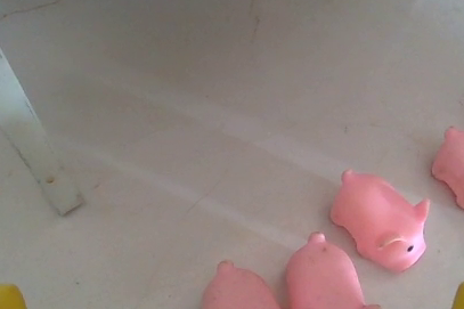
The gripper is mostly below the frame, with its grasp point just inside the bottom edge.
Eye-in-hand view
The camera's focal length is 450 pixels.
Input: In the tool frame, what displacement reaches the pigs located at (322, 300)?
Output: right 3.3 cm / down 5.8 cm / forward 5.9 cm
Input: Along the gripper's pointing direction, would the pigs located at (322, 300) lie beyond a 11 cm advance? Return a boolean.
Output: false
